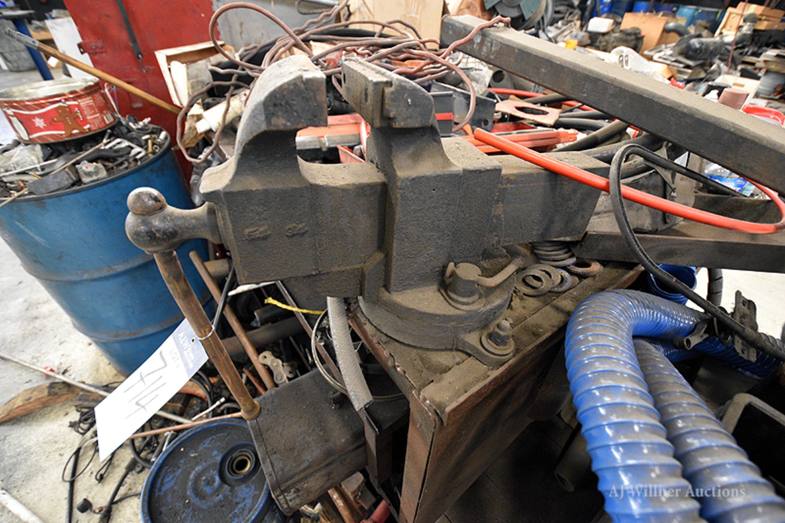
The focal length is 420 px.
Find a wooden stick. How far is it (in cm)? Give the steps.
Location: (90, 70)
Opposite edges: (5, 29), (178, 112)
Size in the image = sqrt((178 - 5)^2 + (112 - 29)^2) = 192 px
True size ≈ 65.0 cm
Depth = focal length * true size / size in the image = 420 * 65.0 / 192 = 142.2 cm
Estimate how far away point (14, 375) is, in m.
1.753
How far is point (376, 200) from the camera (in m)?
0.580
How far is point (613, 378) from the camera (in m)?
0.548
